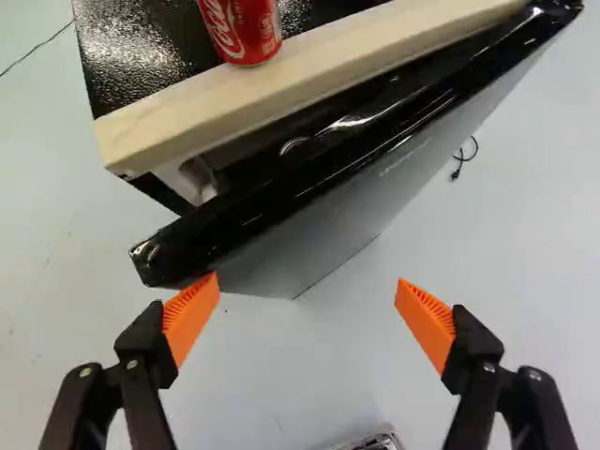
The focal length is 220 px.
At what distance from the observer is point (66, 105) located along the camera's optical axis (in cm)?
123.7

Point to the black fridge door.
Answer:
(310,231)

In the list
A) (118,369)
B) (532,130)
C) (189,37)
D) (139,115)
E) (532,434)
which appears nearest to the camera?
(532,434)

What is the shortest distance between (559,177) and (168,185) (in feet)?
5.182

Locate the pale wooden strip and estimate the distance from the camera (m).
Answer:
[310,75], 0.184 m

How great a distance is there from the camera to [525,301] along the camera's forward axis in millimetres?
876

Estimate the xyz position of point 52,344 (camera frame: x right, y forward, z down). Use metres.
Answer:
(-1.012, 0.849, 0.428)

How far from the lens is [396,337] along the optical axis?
844 millimetres

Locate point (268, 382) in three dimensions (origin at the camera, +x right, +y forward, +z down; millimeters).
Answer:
(-142, 791, 516)

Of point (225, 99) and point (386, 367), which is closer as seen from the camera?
point (225, 99)

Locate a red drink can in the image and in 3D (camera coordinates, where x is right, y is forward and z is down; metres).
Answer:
(242, 28), at (-0.048, 0.160, -0.150)

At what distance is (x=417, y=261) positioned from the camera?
3.074 ft

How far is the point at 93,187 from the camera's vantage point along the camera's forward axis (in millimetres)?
1065

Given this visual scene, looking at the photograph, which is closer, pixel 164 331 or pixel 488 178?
pixel 164 331

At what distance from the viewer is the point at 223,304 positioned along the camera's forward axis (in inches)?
34.77

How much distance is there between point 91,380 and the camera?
96mm

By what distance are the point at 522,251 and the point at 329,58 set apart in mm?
1184

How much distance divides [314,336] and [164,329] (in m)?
0.794

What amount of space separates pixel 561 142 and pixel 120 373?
1770 mm

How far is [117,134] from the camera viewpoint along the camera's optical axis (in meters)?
0.179
